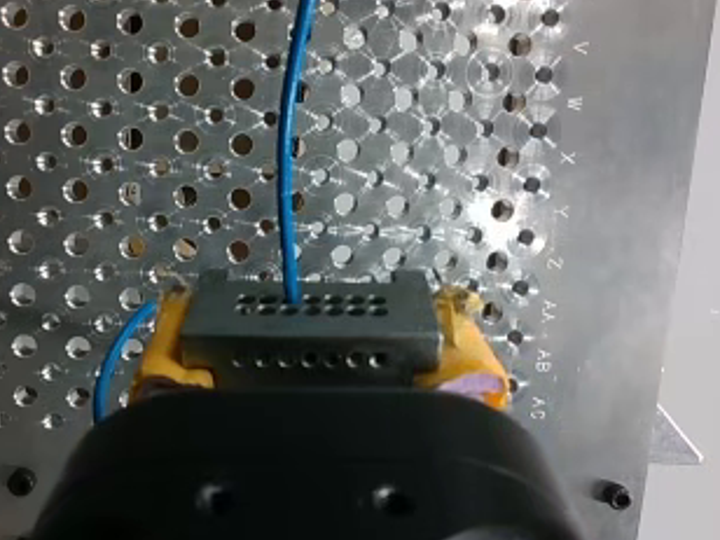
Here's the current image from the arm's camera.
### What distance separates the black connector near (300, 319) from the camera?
11.9 centimeters

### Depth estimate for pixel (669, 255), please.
28.7 centimeters

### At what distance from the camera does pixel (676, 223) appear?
28.6 centimeters

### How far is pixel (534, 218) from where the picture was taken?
27.8 centimeters

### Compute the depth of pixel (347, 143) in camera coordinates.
26.4 centimeters

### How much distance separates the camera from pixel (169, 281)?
26.4 centimeters

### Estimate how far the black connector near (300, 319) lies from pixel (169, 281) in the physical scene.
15.8 centimeters

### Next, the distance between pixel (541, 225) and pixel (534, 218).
0.4 centimeters

